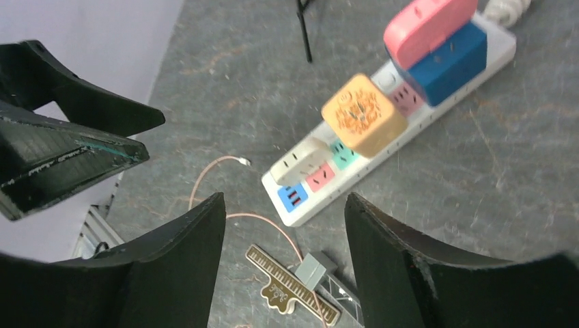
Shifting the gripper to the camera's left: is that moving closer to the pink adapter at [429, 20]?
No
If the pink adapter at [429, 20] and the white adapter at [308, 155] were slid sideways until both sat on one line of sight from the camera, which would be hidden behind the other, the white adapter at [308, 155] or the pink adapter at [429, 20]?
The white adapter
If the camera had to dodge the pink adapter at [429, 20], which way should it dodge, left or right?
Left
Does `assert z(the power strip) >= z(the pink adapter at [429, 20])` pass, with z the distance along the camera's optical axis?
Yes
